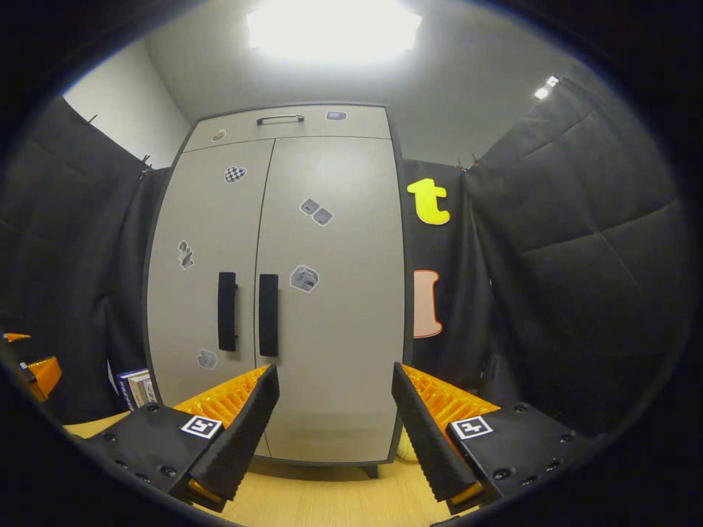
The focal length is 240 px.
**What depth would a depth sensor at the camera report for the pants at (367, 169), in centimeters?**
not in the image

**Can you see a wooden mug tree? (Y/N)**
N

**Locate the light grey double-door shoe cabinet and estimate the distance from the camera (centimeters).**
(336, 351), 35.8cm

